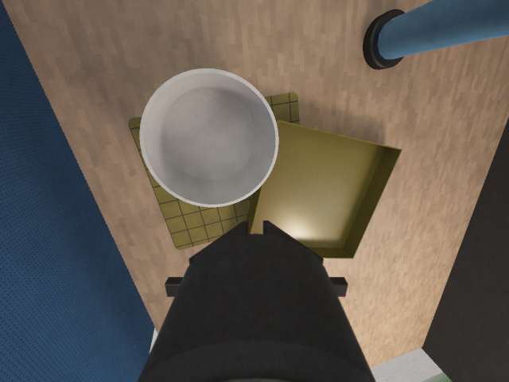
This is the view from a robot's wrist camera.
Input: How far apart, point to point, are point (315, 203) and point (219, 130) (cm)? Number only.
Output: 27.8
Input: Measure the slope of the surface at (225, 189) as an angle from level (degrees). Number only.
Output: 85
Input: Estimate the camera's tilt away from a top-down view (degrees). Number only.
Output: 26
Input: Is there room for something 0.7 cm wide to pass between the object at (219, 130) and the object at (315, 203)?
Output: Yes.
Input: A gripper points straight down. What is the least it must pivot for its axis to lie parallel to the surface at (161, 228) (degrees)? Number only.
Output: 90
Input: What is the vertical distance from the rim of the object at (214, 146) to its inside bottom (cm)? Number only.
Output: 9.5
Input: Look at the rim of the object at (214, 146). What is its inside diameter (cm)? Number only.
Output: 18.0
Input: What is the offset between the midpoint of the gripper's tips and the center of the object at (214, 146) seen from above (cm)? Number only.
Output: 4.6
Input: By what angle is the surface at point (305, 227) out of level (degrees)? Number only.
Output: 0
